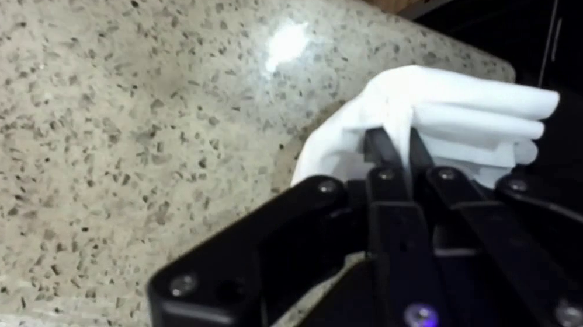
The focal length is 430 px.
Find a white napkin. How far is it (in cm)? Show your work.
Location: (472, 115)
Edges: (322, 124), (543, 128)
Size in the image = √((543 − 322)² + (128 − 124)²) = 221 px
Physical size ≈ 9.1 cm
Distance from the camera = focal length × physical size / size in the image = 430 × 9.1 / 221 = 17.7 cm
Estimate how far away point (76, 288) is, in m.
0.164
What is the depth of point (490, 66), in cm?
23.1
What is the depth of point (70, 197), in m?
0.165
